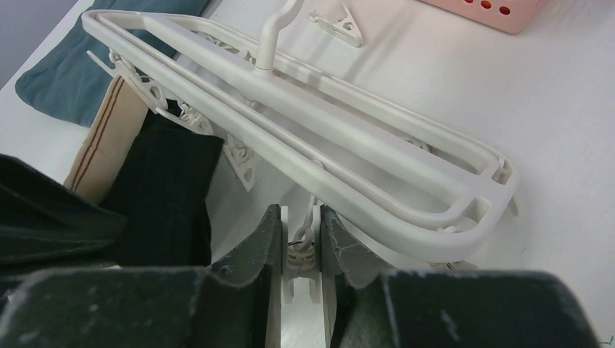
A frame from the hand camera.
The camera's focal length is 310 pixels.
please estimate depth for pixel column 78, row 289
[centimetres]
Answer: 3.3 centimetres.
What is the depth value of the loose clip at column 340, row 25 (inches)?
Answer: 11.6 inches.
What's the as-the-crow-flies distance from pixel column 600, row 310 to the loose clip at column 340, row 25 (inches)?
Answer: 11.2 inches.
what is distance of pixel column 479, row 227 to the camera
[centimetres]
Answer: 12.8 centimetres.
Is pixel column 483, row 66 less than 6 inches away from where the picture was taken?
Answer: No.
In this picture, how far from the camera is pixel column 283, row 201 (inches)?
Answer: 10.5 inches.
